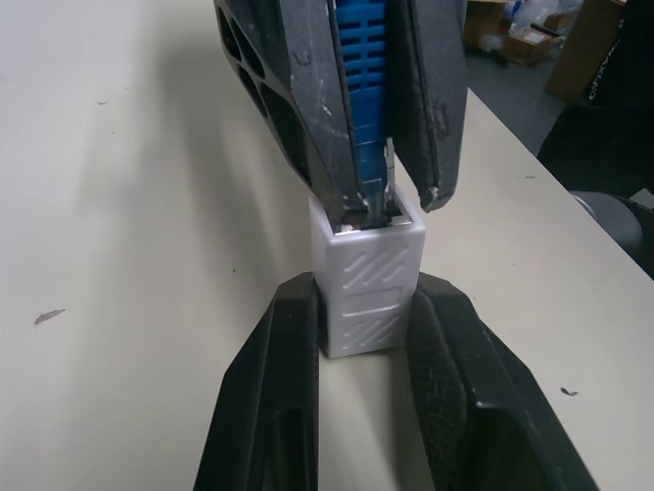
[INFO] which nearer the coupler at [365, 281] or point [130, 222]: the coupler at [365, 281]
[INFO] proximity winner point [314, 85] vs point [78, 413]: point [314, 85]
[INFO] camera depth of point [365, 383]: 9 cm
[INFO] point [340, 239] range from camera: 7 cm
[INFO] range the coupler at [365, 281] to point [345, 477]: 4 cm
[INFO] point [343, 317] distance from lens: 8 cm
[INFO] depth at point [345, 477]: 8 cm
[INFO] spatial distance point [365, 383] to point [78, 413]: 6 cm
